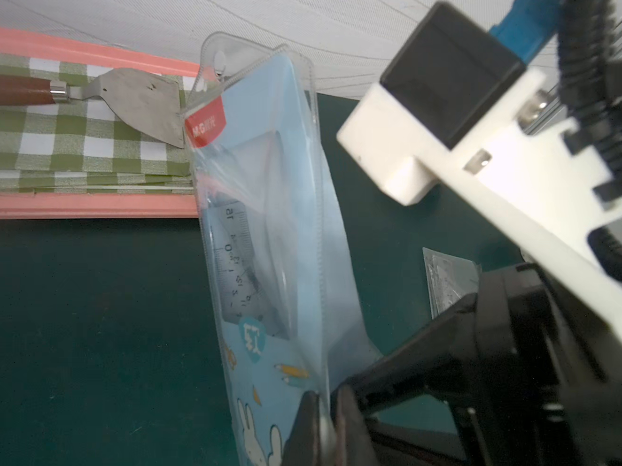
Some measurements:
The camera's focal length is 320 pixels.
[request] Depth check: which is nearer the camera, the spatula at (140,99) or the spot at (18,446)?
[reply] the spot at (18,446)
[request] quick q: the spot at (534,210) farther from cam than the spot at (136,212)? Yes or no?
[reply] no
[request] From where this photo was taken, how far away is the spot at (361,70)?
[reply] roughly 19.6 in
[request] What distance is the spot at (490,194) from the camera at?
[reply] roughly 3.2 in
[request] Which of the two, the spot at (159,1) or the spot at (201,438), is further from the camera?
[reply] the spot at (159,1)
